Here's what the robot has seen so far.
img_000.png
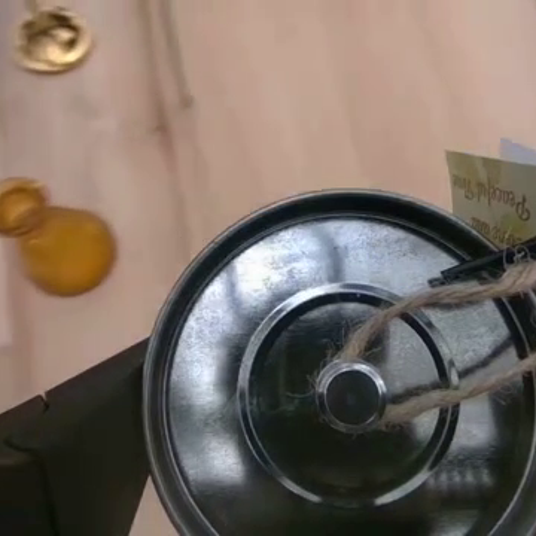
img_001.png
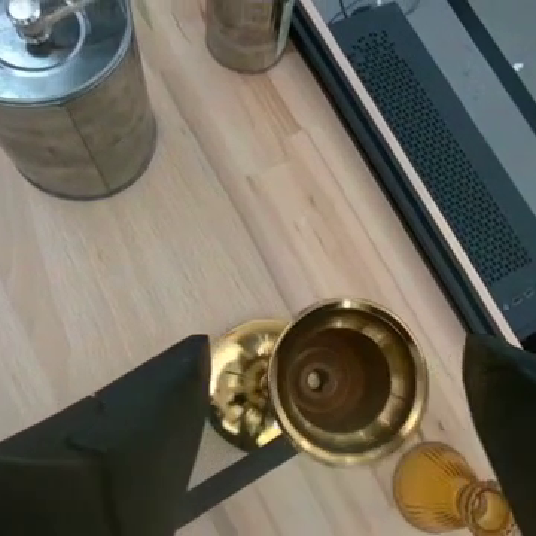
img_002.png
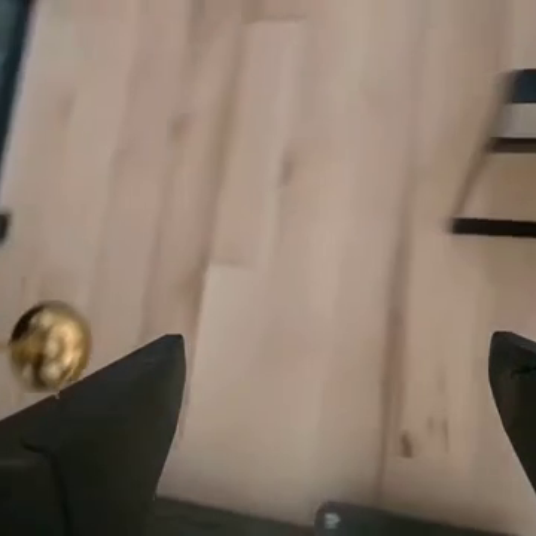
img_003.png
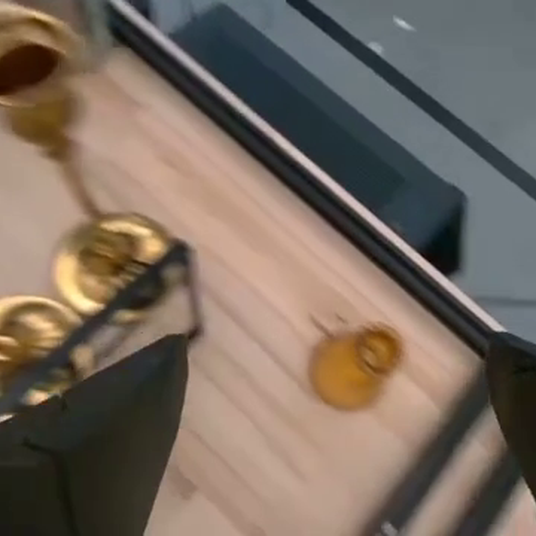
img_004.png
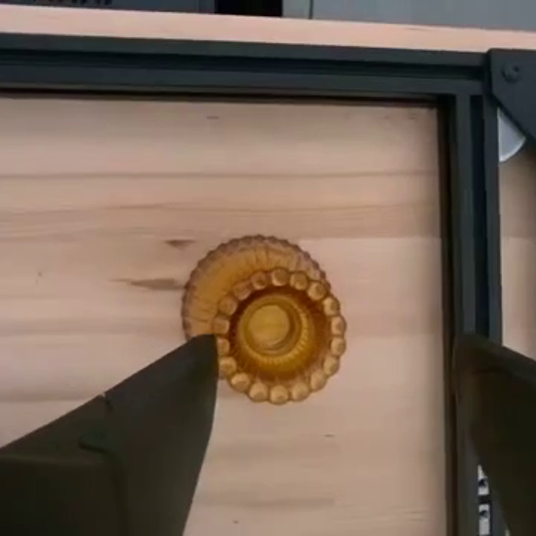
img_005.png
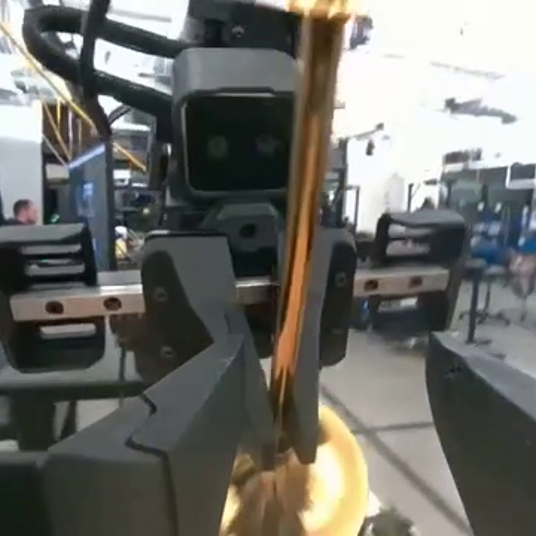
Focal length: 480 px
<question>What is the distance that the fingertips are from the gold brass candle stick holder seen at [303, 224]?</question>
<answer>3.3 centimeters</answer>
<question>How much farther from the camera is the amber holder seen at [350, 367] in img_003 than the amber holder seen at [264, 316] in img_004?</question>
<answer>22.6 centimeters</answer>
